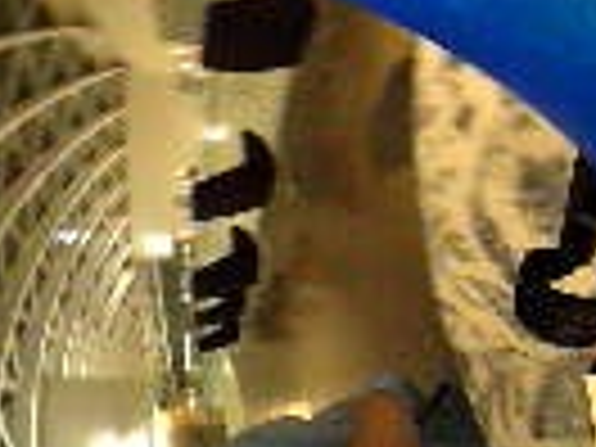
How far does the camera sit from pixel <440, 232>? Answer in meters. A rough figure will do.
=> Looks like 0.35 meters.
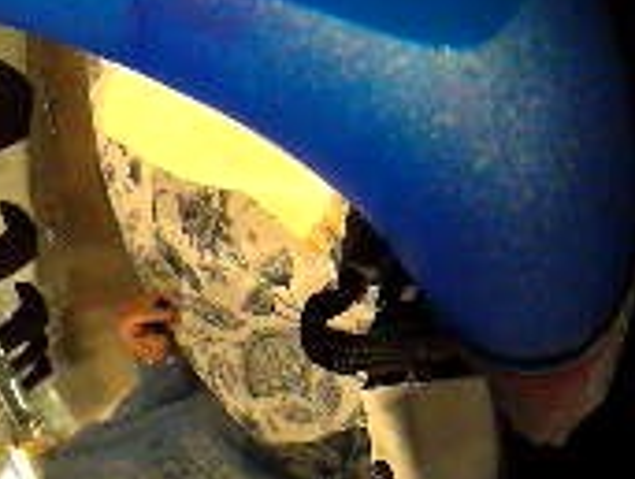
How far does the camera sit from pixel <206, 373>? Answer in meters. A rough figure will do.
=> Looks like 0.33 meters.
